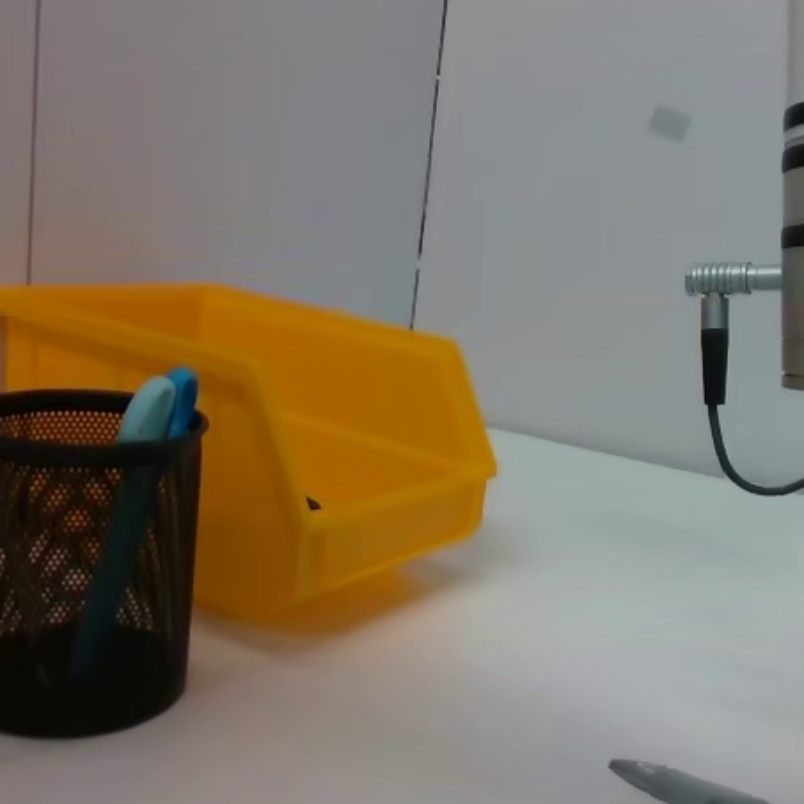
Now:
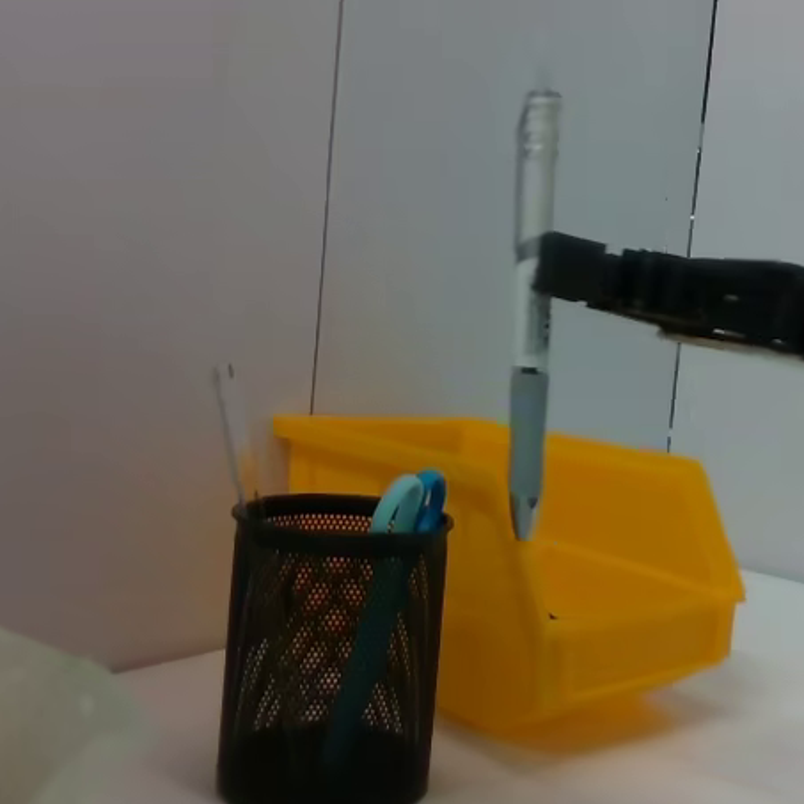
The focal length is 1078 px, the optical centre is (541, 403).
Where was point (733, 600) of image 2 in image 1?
[486, 477]
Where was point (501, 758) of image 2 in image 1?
[259, 644]
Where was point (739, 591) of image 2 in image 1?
[491, 467]
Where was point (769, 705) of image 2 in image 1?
[515, 568]
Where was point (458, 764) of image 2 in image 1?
[217, 655]
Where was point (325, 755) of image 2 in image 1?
[76, 665]
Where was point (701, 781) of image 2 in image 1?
[455, 651]
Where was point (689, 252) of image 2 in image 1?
[435, 107]
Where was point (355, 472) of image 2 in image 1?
[87, 355]
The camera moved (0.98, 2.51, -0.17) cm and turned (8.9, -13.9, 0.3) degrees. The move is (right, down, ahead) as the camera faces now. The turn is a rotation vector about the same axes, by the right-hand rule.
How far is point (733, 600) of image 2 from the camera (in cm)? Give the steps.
In image 1: (486, 477)
Lens distortion: small
Corrected for the turn = (486, 477) rotated by (-8.9, 13.9, -0.3) degrees = (753, 652)
Parallax in y = 652 - 600 = 52 px
Pixels from centre = 652 - 403 = 249 px
Depth = (focal length · move down - pixels from centre · move ahead) / parallax = (1078 · 2.51 - 249 · (-0.17)) / 52 = (2705.78 - (-42.33)) / 52 = 2748.11 / 52 = 52.8 cm
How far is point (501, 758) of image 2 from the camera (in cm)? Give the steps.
In image 1: (259, 644)
Lens distortion: small
Corrected for the turn = (259, 644) rotated by (-8.9, 13.9, -0.3) degrees = (522, 818)
Parallax in y = 818 - 758 = 60 px
Pixels from centre = 818 - 403 = 415 px
Depth = (focal length · move down - pixels from centre · move ahead) / parallax = (1078 · 2.51 - 415 · (-0.17)) / 60 = (2705.78 - (-70.55)) / 60 = 2776.33 / 60 = 46.3 cm
